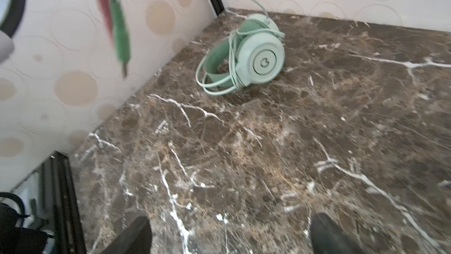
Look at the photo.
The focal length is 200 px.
If this photo were mirrored horizontally, would the marble appear to the left or right of the green headset? Answer: left
Hit the marble sideways toward the farthest side edge of the frame. Which way is that, right or left? Answer: left
Trimming the picture strip by strip from its bottom, does the green headset survive longer than the marble? Answer: yes
A horizontal line sweeps down the photo from the top edge. Which of the green headset or the marble does it touch first? Answer: the green headset
If a left-to-right scan line sweeps across the photo, does it pass the gripper after or before the green headset? Answer: before
